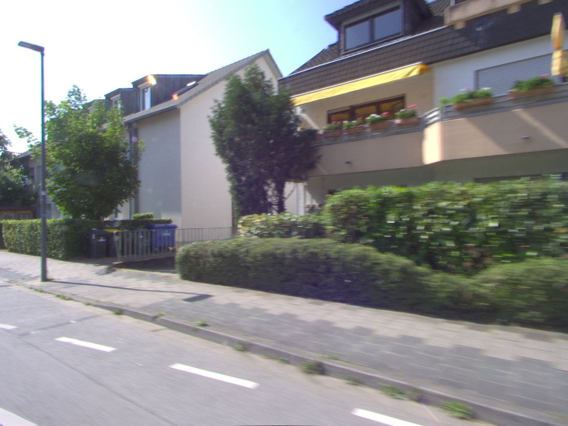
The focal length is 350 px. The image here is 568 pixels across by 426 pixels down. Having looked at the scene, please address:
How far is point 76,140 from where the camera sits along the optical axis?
44.8 ft

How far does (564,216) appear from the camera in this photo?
491 cm

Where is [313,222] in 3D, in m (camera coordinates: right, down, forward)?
(0.66, 0.20, 7.83)

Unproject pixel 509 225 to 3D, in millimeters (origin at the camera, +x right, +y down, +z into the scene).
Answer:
(3336, 182, 5225)

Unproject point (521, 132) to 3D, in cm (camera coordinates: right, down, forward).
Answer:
(503, -163, 754)

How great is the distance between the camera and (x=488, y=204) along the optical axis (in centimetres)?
546

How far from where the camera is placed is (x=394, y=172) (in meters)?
11.5

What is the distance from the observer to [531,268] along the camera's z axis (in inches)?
178

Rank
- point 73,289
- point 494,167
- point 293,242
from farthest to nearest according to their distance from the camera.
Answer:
point 494,167, point 73,289, point 293,242

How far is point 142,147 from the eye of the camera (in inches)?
609

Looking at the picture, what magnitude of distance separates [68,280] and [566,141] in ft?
38.5

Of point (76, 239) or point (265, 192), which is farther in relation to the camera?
point (76, 239)

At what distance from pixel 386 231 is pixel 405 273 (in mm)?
1199

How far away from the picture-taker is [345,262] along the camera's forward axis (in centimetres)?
592

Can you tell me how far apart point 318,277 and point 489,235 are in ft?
9.07

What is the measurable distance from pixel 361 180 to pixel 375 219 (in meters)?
5.73

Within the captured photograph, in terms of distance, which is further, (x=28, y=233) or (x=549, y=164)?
(x=28, y=233)

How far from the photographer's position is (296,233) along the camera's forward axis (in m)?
7.83

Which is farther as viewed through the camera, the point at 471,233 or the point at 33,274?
the point at 33,274

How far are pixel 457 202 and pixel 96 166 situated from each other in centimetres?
1318

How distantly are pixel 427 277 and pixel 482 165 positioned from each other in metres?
5.78

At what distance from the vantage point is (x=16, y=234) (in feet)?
53.5

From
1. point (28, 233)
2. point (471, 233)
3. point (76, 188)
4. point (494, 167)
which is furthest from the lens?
point (28, 233)
